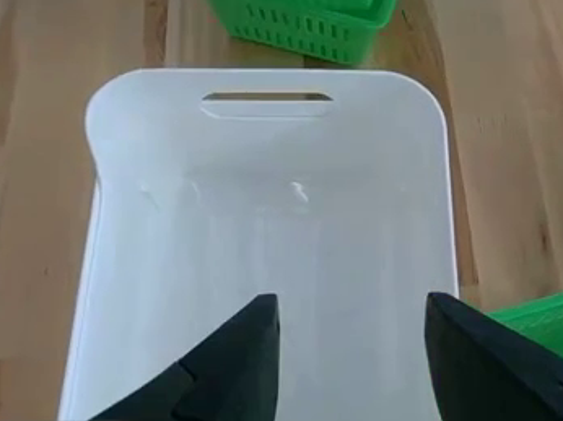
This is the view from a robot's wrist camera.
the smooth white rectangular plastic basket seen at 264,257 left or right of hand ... Left
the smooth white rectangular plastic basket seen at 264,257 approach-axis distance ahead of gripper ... 0.165 m
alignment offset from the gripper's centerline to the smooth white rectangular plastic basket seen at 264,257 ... Left: 0.033 m, down: 0.060 m
